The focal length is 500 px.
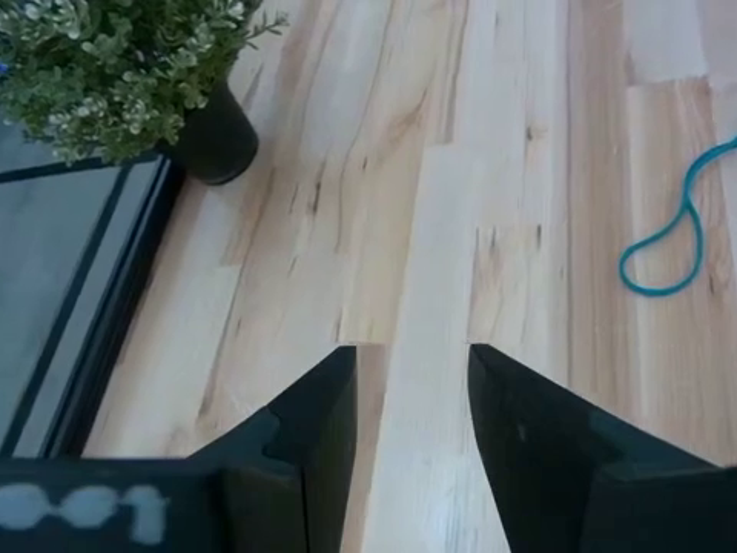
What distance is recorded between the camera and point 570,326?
0.26m

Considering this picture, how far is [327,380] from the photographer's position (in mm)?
85

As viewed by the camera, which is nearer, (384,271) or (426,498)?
(426,498)

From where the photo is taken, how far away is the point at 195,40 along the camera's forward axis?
0.28m

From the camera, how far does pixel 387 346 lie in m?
0.30

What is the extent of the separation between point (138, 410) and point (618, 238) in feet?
1.09

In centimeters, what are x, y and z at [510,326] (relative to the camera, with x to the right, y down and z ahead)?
(7.9, 2.8, 27.6)

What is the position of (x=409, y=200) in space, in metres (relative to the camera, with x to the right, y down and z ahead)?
(0.028, -0.052, 0.343)

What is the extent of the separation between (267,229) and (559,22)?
265 millimetres

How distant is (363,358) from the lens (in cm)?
30.2

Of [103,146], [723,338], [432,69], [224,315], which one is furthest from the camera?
[432,69]

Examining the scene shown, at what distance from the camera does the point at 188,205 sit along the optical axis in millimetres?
434

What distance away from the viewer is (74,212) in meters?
2.05

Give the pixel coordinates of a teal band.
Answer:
[690, 183]

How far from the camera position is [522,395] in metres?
0.08

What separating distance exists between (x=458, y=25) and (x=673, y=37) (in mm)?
159

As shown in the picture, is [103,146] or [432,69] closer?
[103,146]

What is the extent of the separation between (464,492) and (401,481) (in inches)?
1.33
